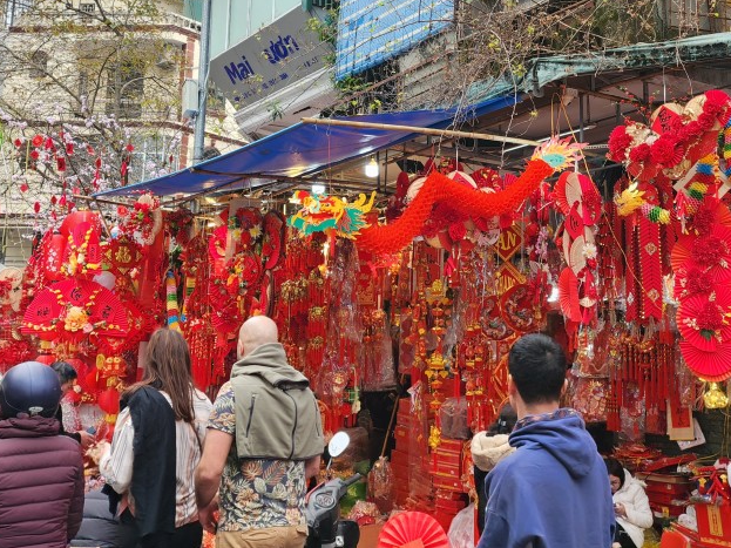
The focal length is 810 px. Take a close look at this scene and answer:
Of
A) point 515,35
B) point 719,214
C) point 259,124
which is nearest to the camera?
point 719,214

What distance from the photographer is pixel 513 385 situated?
2.67 metres

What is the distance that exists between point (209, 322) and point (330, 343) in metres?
1.28

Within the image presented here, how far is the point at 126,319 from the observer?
7.59 m

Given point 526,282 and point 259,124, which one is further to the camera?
point 259,124

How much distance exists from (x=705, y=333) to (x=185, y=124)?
10.9 metres

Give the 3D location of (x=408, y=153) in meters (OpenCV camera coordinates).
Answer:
(0.31, -0.87, 5.79)

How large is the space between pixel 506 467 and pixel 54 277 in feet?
20.1

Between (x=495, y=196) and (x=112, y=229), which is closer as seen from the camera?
(x=495, y=196)

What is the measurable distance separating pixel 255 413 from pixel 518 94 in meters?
2.44

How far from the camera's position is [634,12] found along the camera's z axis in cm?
607

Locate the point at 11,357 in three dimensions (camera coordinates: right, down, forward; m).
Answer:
(-3.99, 0.92, 9.28)

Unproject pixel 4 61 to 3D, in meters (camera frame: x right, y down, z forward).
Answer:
(-6.66, -3.92, 14.76)

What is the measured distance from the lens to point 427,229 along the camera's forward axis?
15.5 feet

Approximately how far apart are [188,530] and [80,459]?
0.60 metres

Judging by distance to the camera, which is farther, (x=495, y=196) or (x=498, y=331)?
(x=498, y=331)

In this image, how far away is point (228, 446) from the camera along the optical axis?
362 centimetres

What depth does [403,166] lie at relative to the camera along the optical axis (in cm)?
602

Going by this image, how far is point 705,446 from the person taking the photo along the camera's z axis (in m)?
6.20

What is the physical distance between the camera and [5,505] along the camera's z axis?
329 centimetres

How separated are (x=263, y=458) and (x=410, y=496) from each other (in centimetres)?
282

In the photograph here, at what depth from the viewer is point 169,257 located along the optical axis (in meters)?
7.85

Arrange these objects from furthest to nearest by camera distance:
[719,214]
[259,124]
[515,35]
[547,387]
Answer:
[259,124] > [515,35] > [719,214] > [547,387]
